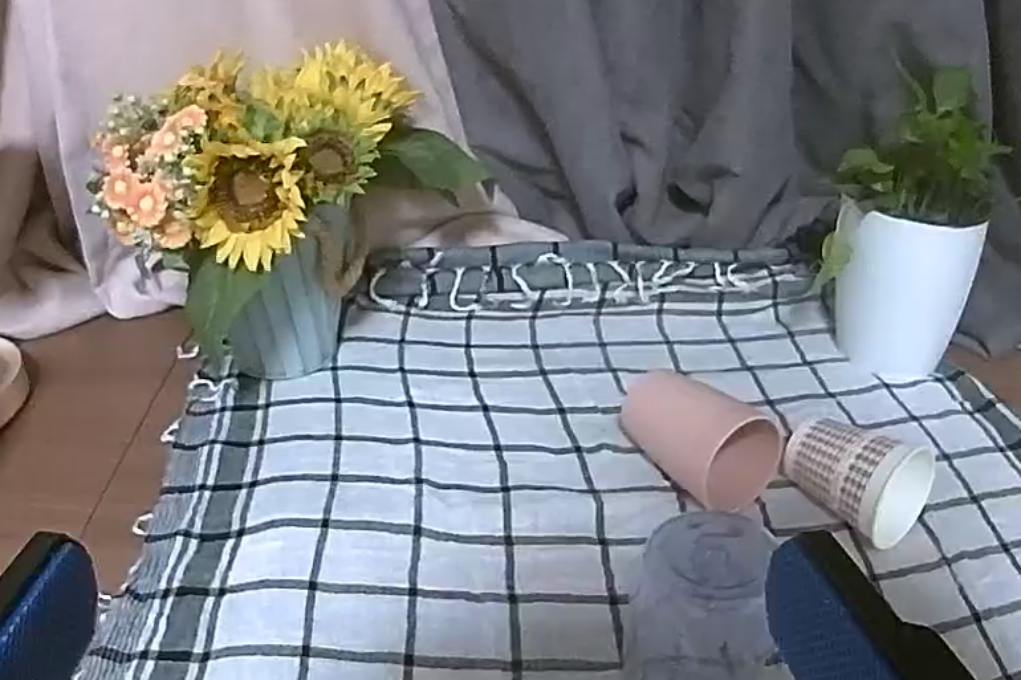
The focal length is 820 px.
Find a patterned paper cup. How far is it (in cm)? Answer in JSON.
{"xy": [871, 481], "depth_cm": 46.2}
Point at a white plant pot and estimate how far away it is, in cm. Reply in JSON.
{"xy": [900, 296], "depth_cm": 61.6}
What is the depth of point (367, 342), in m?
0.770
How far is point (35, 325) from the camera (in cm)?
82.0
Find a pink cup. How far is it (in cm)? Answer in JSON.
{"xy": [708, 439], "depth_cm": 50.7}
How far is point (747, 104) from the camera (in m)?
0.695
